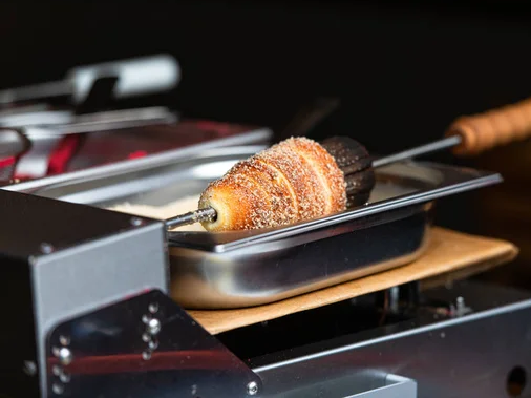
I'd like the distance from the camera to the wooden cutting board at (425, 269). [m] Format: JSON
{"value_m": 1.46}
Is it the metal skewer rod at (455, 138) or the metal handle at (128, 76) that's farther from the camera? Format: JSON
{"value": "metal handle"}
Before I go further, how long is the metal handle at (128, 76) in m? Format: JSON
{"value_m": 0.13}
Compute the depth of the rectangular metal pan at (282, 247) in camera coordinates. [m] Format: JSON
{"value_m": 1.35}
